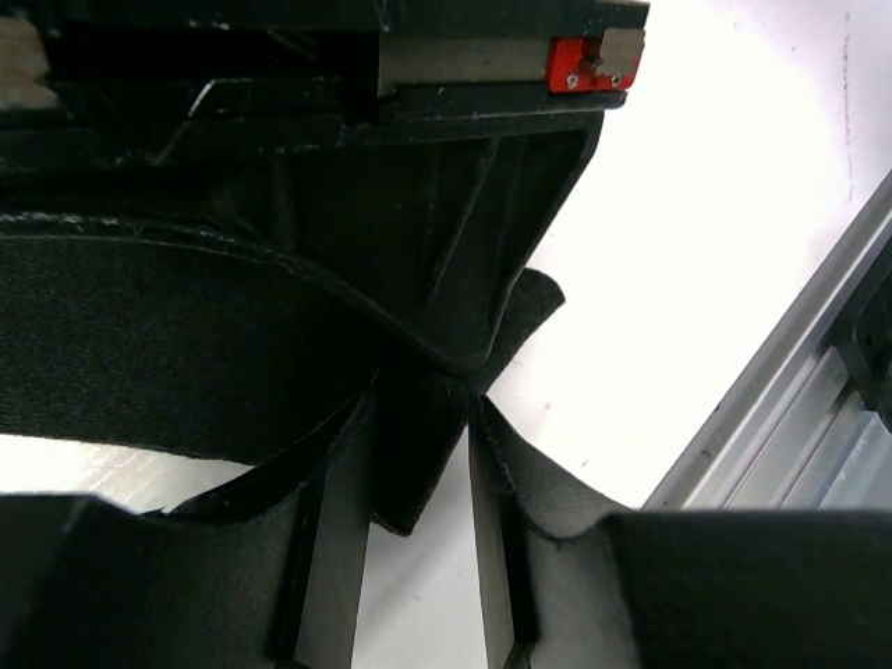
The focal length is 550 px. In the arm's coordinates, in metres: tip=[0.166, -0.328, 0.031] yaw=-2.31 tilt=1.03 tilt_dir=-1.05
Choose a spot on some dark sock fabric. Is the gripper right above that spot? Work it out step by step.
Dark sock fabric: at (423, 403)
Where the gripper would land: (409, 401)
Offset right in the picture ≈ 0.004 m
Offset up in the picture ≈ 0.000 m
Picture right, in the arm's axes = (cos(yaw), sin(yaw)) = (cos(-2.31), sin(-2.31)) = (-0.674, -0.739)
Picture up, in the arm's axes = (-sin(yaw), cos(yaw)) = (0.739, -0.674)
Move = offset right × picture right + offset up × picture up = 0.004 × (-0.674, -0.739) + 0.000 × (0.739, -0.674) = (-0.003, -0.003) m
Goal = tip + move = (0.166, -0.328) + (-0.003, -0.003) = (0.163, -0.331) m
Length of the move = √((-0.003)² + (-0.003)²) = 0.004 m
Lined up (within 0.02 m)? 0.004 < 0.02, so yes
